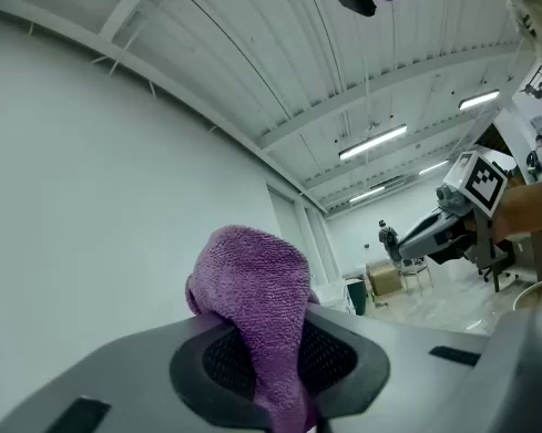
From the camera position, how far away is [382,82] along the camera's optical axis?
1451mm

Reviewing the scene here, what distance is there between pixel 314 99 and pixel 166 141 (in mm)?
1768

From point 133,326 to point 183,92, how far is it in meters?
1.64

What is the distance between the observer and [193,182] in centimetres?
117.3

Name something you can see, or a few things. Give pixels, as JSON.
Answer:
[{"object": "cloth", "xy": [256, 316]}]

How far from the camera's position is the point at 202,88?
134.1 cm

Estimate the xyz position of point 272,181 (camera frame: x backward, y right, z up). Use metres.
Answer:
(-2.826, 0.018, 0.611)

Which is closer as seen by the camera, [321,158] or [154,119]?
[154,119]

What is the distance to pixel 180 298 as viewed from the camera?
73.4 centimetres

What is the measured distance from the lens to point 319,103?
6.110 feet

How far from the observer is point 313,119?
185.8 centimetres

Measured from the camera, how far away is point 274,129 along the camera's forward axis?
7.005 ft

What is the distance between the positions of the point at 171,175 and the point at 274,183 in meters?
2.06

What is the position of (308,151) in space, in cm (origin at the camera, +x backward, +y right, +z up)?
(-286.9, 68.0, 118.9)

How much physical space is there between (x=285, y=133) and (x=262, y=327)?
226.3 cm

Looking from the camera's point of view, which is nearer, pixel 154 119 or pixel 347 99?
pixel 154 119

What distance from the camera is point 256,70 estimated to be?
1.34 m
